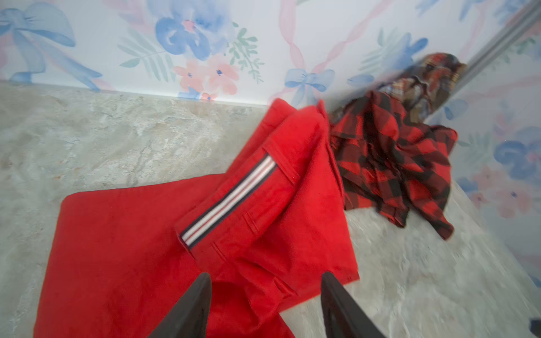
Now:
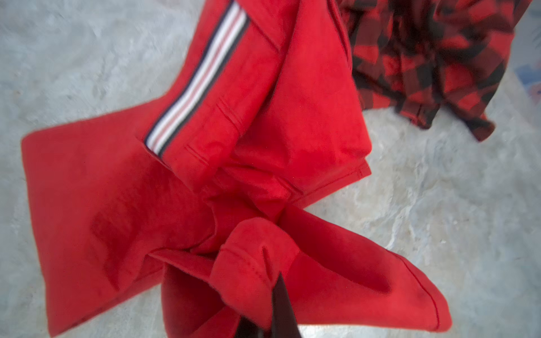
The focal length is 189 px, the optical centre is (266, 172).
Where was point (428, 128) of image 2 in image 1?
[403, 226]
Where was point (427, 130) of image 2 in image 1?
[403, 228]
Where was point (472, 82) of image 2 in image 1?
[429, 195]
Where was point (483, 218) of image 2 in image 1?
[465, 317]
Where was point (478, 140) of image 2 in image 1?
[444, 239]
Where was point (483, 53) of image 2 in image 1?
[433, 177]
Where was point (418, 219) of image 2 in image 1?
[410, 316]
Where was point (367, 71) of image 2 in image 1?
[353, 180]
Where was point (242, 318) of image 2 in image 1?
on the gripper
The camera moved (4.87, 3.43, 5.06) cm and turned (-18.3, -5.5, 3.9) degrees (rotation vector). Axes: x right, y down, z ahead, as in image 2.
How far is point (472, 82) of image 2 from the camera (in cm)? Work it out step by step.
In image 1: (429, 195)
Lens distortion: small, but non-square pixels can throw off triangulation
Estimated depth ≈ 31.1 cm
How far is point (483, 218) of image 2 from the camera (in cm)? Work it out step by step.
In image 1: (465, 317)
Lens distortion: small, but non-square pixels can throw off triangulation
Estimated depth ≈ 32.1 cm
